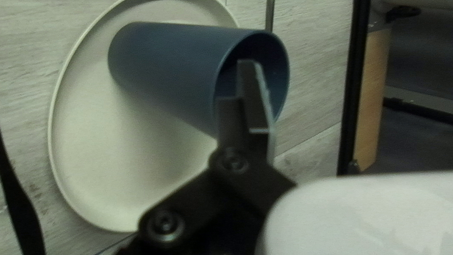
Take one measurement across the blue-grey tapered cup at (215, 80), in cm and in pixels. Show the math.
Real size ~ 15.7 cm
Endpoints: (111, 73), (287, 86)
Size in the image = sqrt((287 - 111)**2 + (86 - 73)**2) = 176 px
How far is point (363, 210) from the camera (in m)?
0.078
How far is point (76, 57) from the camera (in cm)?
38.3
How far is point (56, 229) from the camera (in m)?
0.412
